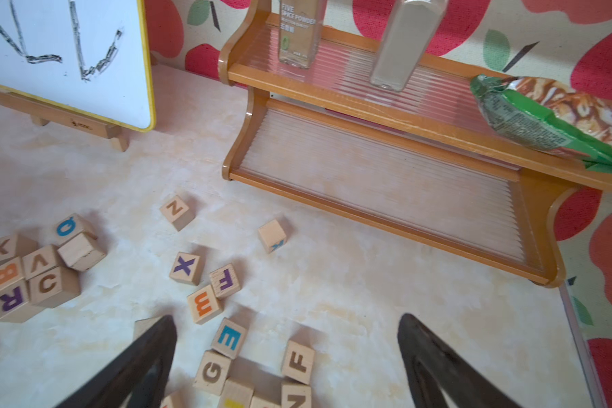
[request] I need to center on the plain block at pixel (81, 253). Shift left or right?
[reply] Left.
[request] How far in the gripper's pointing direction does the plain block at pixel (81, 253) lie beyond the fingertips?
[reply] 157 mm.
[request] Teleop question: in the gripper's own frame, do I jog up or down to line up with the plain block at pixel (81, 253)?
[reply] Down.
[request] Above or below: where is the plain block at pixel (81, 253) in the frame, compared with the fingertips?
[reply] Above.
